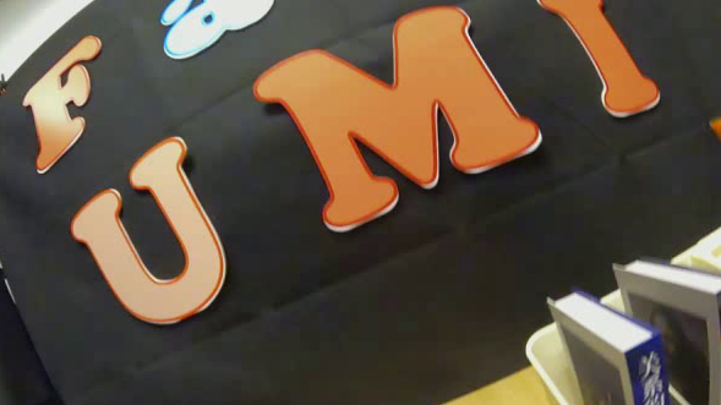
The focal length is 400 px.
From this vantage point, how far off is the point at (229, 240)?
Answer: 63.2 cm.
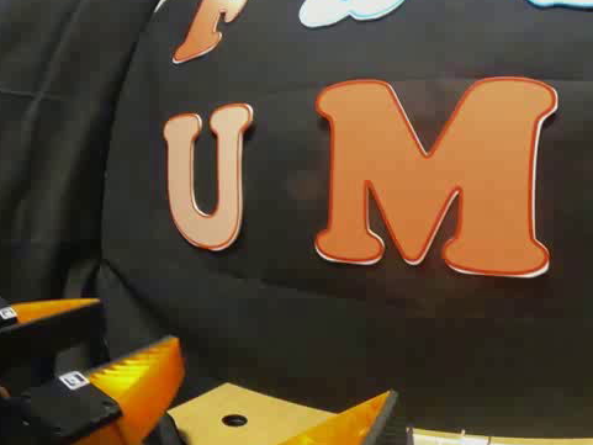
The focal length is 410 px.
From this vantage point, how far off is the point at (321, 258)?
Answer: 65.7 cm.
